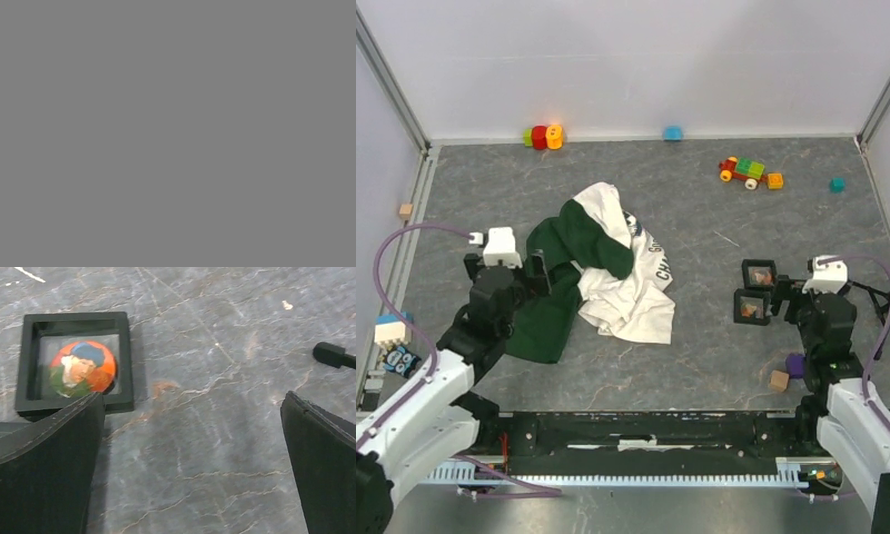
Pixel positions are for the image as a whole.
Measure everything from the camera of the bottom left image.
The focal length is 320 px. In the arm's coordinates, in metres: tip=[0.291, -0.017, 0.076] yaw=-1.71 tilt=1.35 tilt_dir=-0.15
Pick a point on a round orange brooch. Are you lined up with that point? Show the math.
Round orange brooch: at (82, 368)
Spot straight below the gripper: (188, 432)
Error right in the image ≈ -0.071 m
Error up in the image ≈ 0.039 m
Image right, in the arm's axes = (cos(yaw), sin(yaw)) = (cos(-1.71), sin(-1.71)) = (-0.139, -0.990)
Image up, in the arm's axes = (-sin(yaw), cos(yaw)) = (0.990, -0.139)
Move = error right × image right + error up × image up = -0.071 × (-0.139, -0.990) + 0.039 × (0.990, -0.139) = (0.048, 0.065) m
Goal = tip + move = (0.291, -0.017) + (0.048, 0.065) = (0.339, 0.048) m
Distance to move = √(0.048² + 0.065²) = 0.081 m
Lined up (within 0.02 m)? 0.081 ≥ 0.02, so no
